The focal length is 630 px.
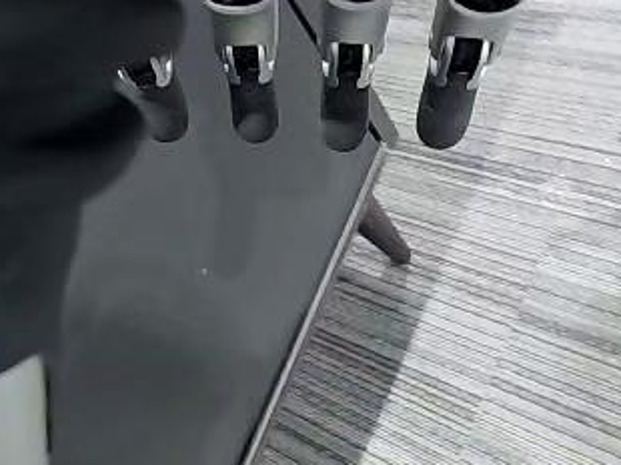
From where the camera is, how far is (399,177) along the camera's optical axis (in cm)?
71.2

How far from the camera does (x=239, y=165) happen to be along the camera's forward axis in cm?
33.0

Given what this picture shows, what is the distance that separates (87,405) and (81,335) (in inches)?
1.48

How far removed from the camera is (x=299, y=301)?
0.429 m

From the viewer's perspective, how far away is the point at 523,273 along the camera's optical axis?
62.2 centimetres

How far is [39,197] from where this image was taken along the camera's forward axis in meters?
0.070

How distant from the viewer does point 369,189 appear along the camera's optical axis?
47.4cm

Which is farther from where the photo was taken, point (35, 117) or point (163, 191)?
point (163, 191)

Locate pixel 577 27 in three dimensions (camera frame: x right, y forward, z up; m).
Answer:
(0.280, 0.689, 0.212)

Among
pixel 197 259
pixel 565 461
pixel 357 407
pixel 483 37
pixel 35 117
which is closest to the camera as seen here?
pixel 35 117

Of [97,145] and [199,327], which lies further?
[199,327]

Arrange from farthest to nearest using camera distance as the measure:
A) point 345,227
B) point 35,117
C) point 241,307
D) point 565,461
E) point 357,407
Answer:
point 357,407 → point 565,461 → point 345,227 → point 241,307 → point 35,117

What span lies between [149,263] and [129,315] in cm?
2.6

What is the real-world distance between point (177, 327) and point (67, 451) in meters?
0.078

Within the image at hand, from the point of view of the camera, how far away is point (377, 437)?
2.038 feet

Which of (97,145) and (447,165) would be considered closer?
(97,145)

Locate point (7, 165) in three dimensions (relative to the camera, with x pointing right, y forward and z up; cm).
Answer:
(-3.1, 6.5, 0.7)

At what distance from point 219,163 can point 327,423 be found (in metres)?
0.410

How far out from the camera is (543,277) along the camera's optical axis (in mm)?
613

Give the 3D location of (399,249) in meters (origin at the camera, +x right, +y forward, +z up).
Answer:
(0.090, 0.635, -0.018)

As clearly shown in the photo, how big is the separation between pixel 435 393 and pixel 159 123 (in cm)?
52.5

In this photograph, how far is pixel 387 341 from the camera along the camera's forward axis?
25.63 inches

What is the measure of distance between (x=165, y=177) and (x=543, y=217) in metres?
0.456
